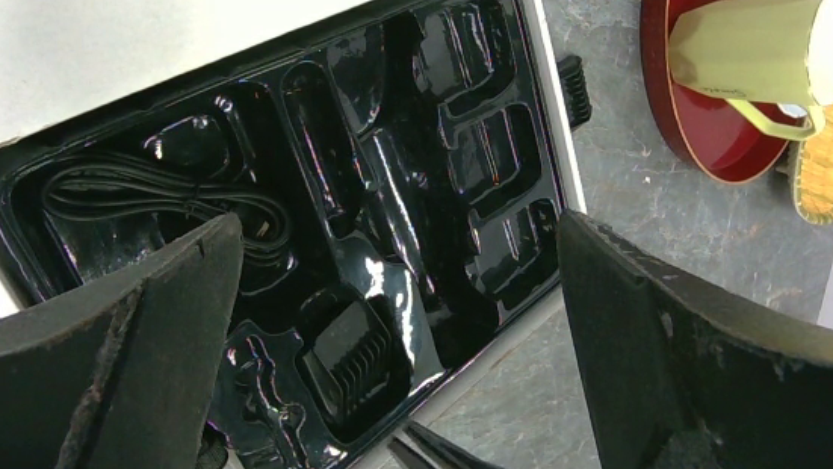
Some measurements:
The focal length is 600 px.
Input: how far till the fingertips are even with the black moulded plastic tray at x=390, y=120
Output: 12.2 centimeters
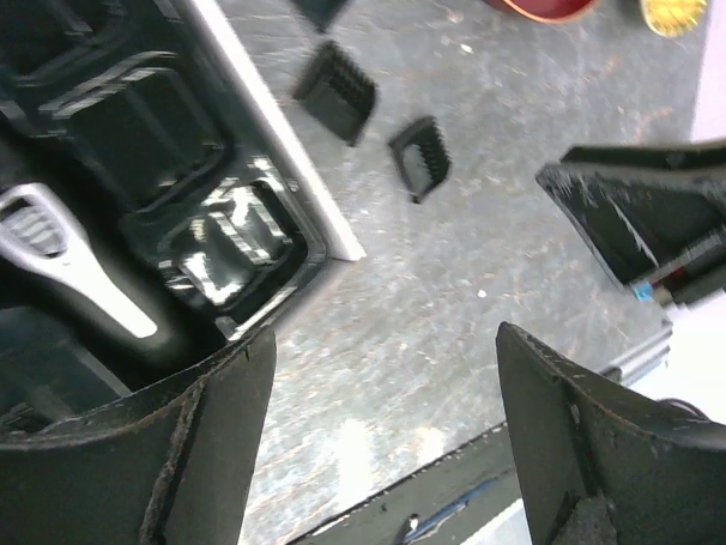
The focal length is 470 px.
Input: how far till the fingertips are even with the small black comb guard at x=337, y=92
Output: 17.8 centimeters
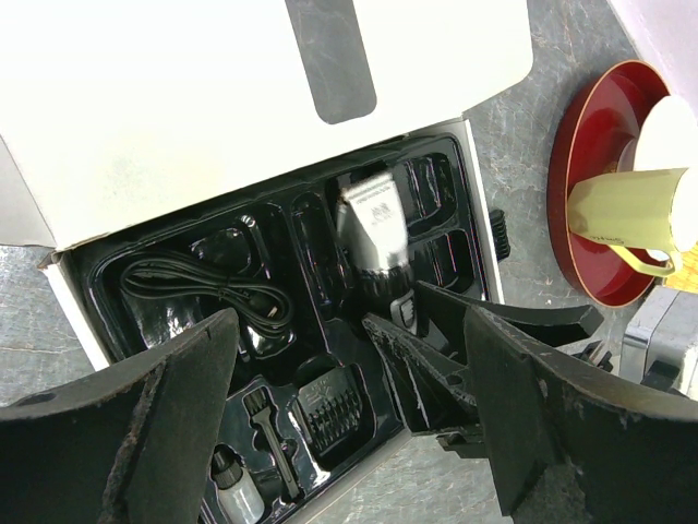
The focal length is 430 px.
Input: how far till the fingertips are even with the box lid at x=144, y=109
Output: 9.5 centimeters
